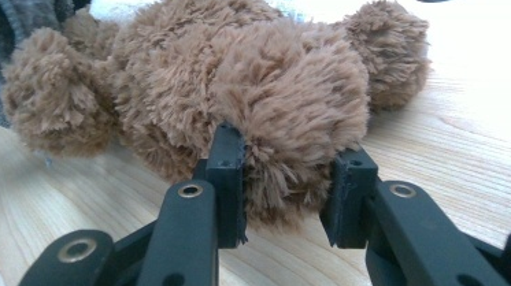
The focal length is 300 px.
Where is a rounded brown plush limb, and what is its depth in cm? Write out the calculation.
Location: (60, 118)
Opposite edges: (28, 38), (78, 155)
Size in the image = sqrt((78 - 28)**2 + (155 - 38)**2) = 127 px
True size ~ 8.0 cm
Depth = focal length * true size / size in the image = 300 * 8.0 / 127 = 18.9 cm
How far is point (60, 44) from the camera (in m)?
0.188
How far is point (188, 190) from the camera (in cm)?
7.3
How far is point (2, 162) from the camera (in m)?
0.366
